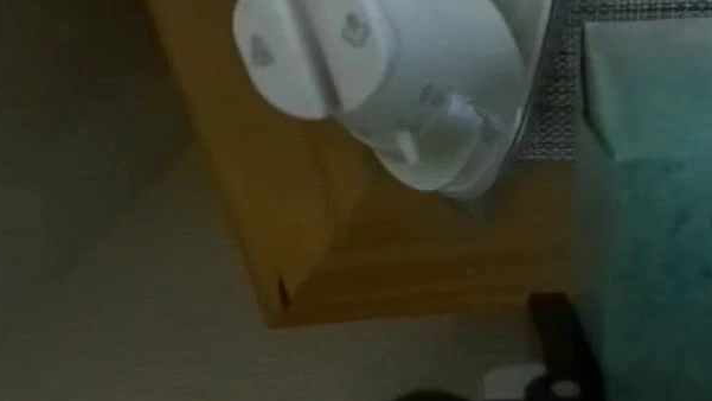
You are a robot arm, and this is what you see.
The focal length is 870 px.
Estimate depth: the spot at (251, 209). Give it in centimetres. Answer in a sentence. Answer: The spot at (251, 209) lies at roughly 33.3 centimetres from the camera.
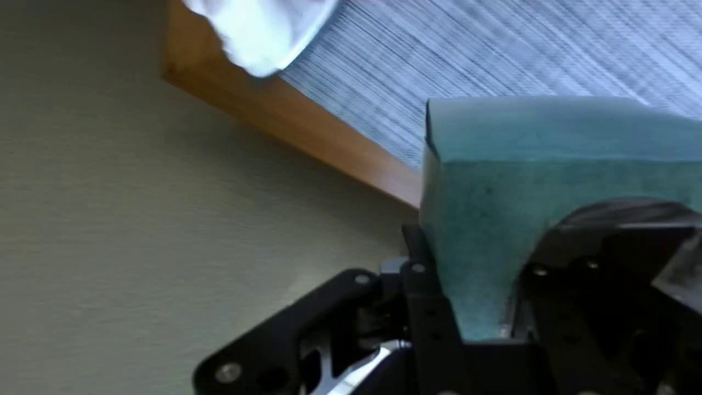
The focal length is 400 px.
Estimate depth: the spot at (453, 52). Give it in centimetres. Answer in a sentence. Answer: The spot at (453, 52) lies at roughly 32.5 centimetres from the camera.
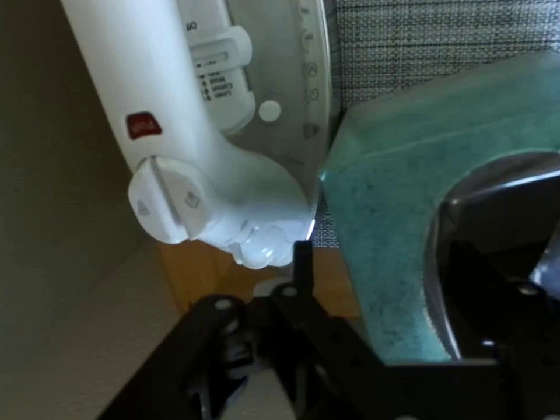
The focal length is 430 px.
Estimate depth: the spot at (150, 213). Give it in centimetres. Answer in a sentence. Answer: The spot at (150, 213) lies at roughly 14.6 centimetres from the camera.
